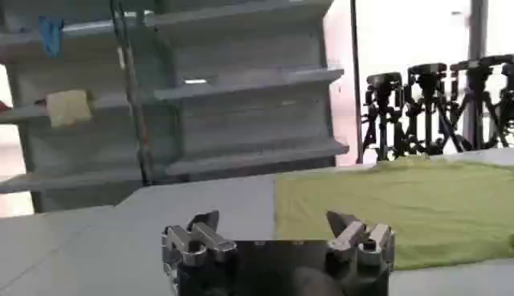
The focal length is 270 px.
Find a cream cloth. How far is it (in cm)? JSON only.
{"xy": [67, 107], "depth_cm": 123.2}
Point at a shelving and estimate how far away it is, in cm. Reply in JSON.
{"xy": [242, 88], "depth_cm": 121.4}
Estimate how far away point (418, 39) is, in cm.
175.3
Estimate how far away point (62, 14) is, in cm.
134.9
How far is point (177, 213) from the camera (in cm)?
56.5
